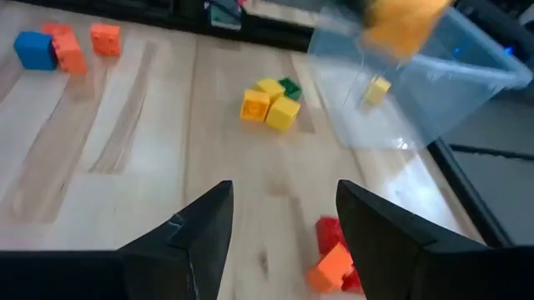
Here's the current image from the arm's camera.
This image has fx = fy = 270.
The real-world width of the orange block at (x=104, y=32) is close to 3.4 cm.
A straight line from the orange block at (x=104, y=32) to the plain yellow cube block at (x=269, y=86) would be 22.0 cm long.
